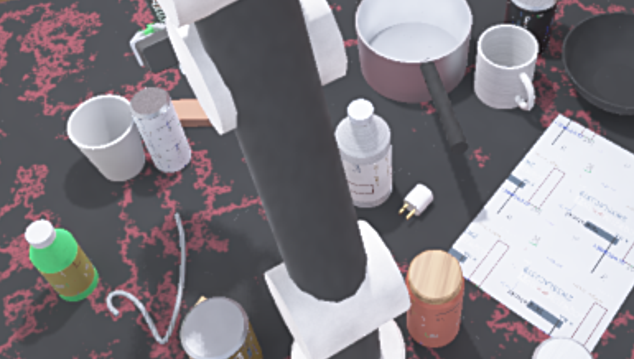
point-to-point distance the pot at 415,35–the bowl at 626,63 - 327 mm.
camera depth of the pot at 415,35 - 1228 mm.
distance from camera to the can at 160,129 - 1049 mm.
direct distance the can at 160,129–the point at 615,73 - 667 mm.
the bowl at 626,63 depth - 1157 mm.
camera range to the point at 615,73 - 1150 mm.
